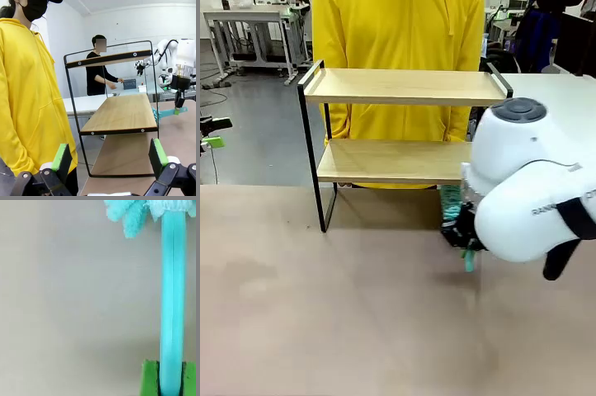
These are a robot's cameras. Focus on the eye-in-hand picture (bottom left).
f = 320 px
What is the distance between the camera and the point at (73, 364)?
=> roughly 0.242 metres
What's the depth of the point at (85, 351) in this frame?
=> roughly 0.236 metres
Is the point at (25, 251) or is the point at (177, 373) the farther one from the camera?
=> the point at (25, 251)
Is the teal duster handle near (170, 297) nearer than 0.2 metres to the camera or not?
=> yes
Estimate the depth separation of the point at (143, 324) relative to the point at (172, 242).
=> roughly 0.096 metres
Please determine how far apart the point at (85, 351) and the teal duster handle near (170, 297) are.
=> roughly 0.126 metres
